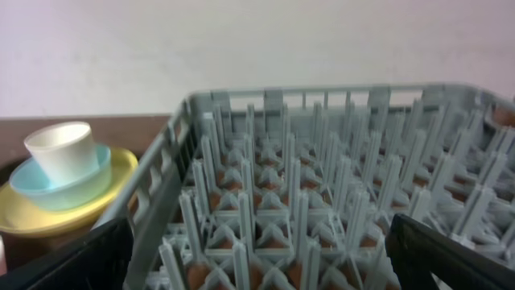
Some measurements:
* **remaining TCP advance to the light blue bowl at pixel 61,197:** 20 cm
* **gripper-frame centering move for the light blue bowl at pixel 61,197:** left: 25 cm; down: 13 cm
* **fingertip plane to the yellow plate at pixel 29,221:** 18 cm
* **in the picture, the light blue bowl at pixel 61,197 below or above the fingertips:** above
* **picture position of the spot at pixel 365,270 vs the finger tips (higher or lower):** lower
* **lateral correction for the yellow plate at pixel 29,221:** left
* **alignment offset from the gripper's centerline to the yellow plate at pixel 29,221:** left: 29 cm; down: 16 cm
